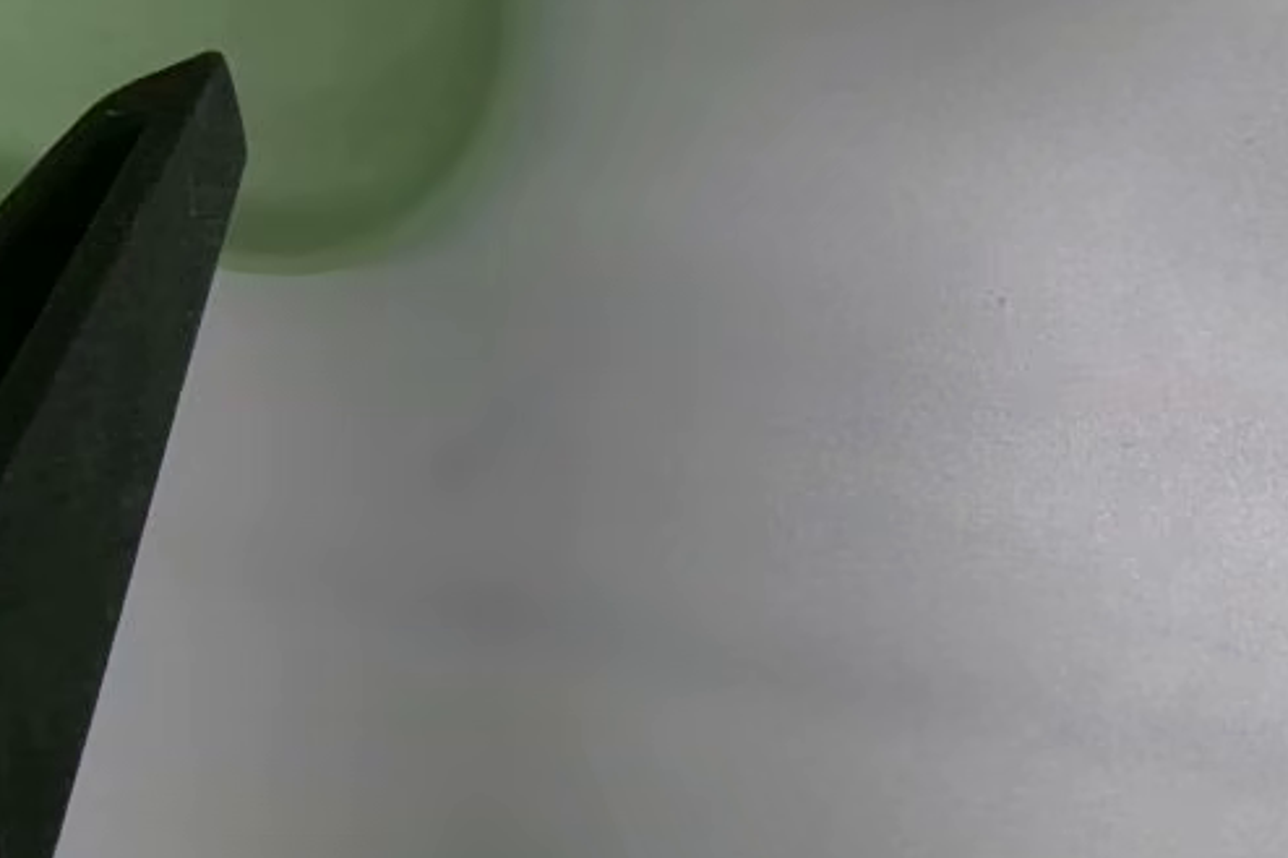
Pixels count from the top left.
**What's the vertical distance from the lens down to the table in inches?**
It's 8.8 inches up.

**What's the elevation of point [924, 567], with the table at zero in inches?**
It's 0.0 inches up.

